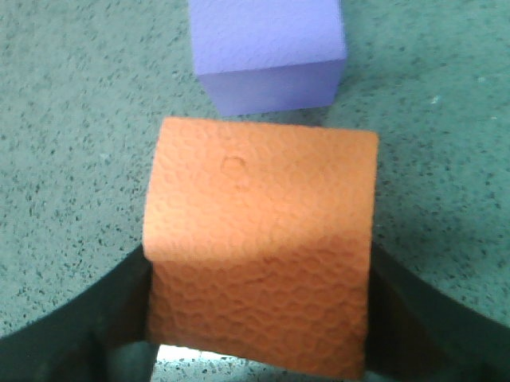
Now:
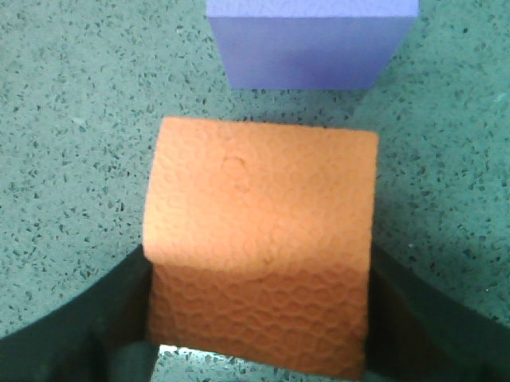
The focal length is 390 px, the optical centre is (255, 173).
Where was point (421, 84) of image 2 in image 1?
[371, 96]
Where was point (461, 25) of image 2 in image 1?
[399, 44]
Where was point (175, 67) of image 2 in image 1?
[175, 106]
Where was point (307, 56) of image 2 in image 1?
[275, 89]
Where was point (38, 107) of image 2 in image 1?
[70, 151]
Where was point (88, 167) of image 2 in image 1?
[115, 194]
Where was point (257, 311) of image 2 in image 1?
moved
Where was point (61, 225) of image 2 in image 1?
[100, 243]
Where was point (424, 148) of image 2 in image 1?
[380, 147]
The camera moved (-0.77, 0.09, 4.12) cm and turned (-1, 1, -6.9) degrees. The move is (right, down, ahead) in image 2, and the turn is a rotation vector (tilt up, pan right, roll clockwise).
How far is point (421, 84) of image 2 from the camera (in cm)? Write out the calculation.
In image 1: (371, 96)
Lens distortion: small
With the camera's turn undone = (371, 96) rotated by (1, -1, 6.9) degrees = (373, 103)
Parallax in x = 373 - 421 = -48 px
Pixels from centre = 373 - 255 = 118 px
Depth = (focal length * move right - pixels from centre * move ahead) / parallax = (390 * (-0.77) - 118 * 4.12) / (-48) = (-300.3 - 486.16) / (-48) = -786.46 / (-48) = 16.4 cm
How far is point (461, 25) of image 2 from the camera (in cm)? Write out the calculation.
In image 1: (399, 44)
Lens distortion: small
With the camera's turn undone = (399, 44) rotated by (1, -1, 6.9) degrees = (407, 55)
Parallax in x = 407 - 461 = -54 px
Pixels from centre = 407 - 255 = 152 px
Depth = (focal length * move right - pixels from centre * move ahead) / parallax = (390 * (-0.77) - 152 * 4.12) / (-54) = (-300.3 - 626.24) / (-54) = -926.54 / (-54) = 17.2 cm
